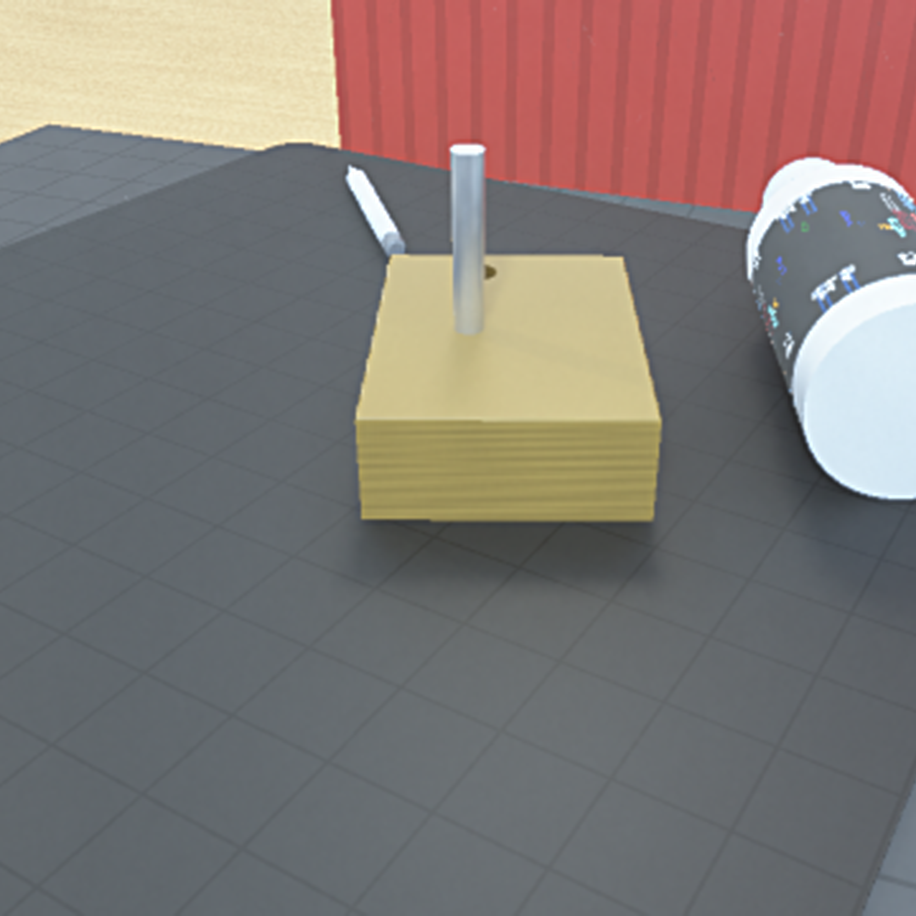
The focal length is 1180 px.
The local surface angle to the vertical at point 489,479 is 0 degrees.
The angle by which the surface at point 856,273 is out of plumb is 61 degrees.
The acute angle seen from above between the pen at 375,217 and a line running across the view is 76 degrees.
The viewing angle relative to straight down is 59 degrees.
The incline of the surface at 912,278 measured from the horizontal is 5 degrees.
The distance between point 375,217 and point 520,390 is 7 inches.
